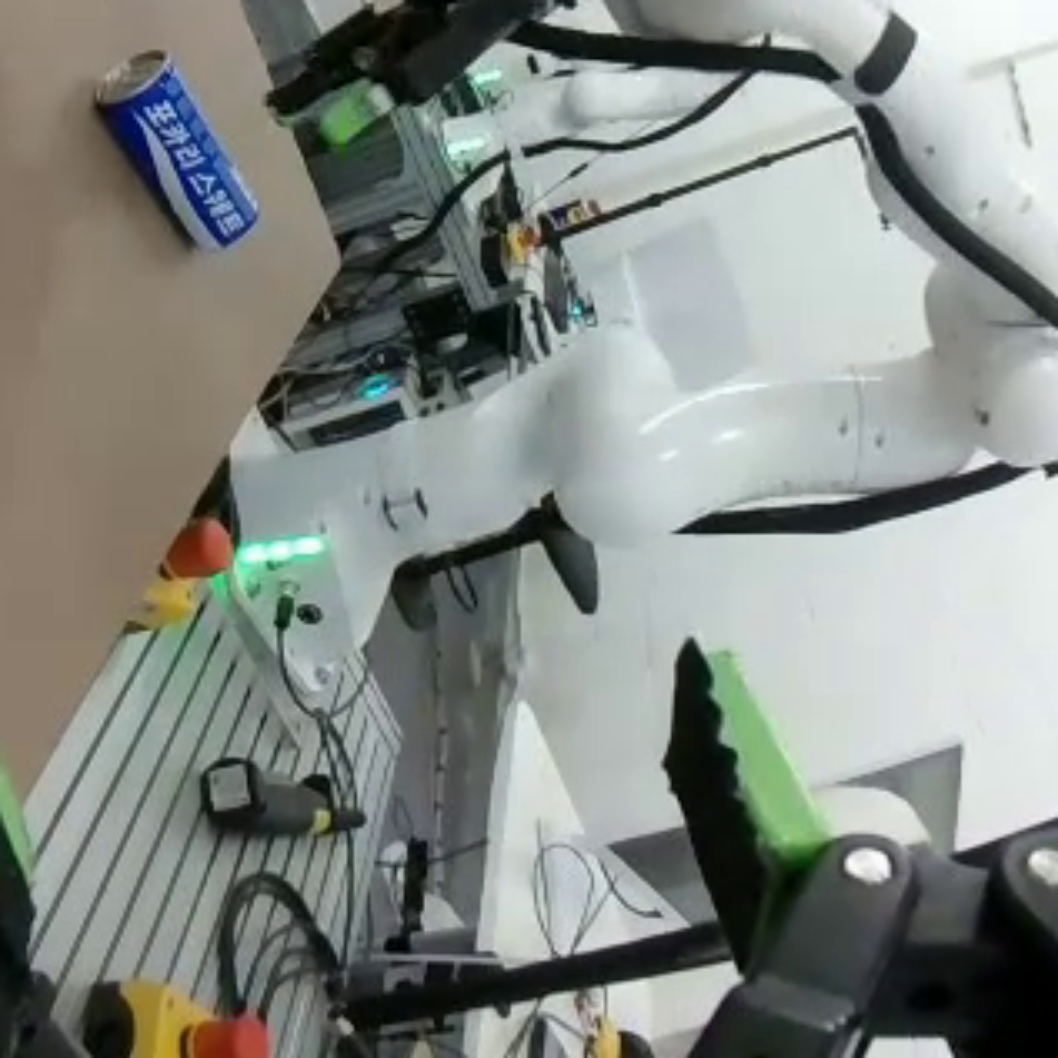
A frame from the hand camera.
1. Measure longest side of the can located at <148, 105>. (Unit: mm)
142 mm.
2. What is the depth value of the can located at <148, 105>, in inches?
28.3 in.
